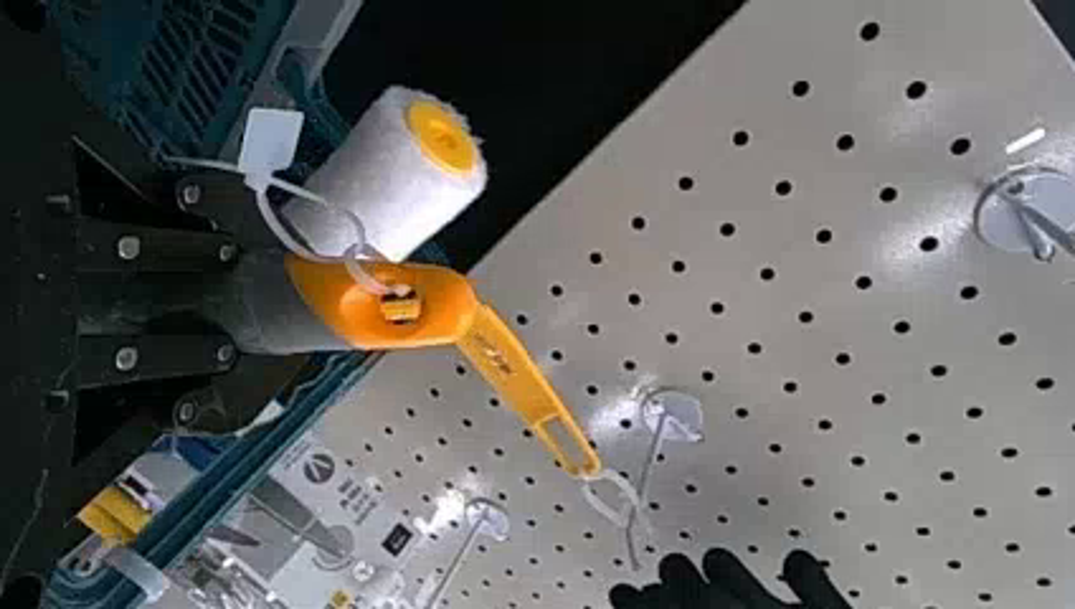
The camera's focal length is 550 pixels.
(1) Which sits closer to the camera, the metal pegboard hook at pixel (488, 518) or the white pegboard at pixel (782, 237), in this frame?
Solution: the white pegboard
